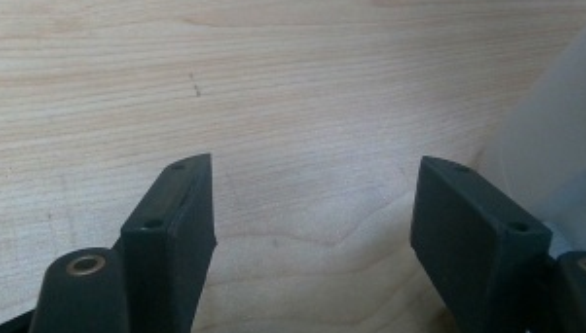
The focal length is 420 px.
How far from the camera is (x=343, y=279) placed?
0.431 ft

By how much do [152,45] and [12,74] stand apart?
0.051 metres

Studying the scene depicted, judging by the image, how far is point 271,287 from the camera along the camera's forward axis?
12.6 cm

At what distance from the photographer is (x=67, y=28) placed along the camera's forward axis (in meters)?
0.163

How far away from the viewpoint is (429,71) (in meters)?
0.188

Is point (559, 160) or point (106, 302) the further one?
point (559, 160)

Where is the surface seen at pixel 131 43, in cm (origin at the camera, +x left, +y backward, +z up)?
(6.4, -16.5, 4.8)

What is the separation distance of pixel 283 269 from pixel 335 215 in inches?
1.05

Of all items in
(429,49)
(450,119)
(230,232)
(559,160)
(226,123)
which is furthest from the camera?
(429,49)

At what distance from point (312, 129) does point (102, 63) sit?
0.273 ft

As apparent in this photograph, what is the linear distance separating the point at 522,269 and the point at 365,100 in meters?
0.107

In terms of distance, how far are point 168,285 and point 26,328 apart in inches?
0.89

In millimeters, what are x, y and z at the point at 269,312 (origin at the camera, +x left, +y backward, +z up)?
(7, -122, -42)

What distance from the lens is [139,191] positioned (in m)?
0.133

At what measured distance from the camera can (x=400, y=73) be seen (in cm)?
18.4

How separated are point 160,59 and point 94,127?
0.039m

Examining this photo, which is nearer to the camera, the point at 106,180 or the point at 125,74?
the point at 106,180

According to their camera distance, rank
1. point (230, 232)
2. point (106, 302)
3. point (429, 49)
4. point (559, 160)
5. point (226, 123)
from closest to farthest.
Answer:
point (106, 302) < point (559, 160) < point (230, 232) < point (226, 123) < point (429, 49)

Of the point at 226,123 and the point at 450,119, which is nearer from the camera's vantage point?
the point at 226,123

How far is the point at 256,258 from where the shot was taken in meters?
0.129

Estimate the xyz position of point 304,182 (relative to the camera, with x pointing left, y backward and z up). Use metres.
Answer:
(-0.004, -0.147, -0.005)

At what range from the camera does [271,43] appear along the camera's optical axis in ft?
0.588

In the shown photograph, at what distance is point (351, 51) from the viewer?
18.5 cm
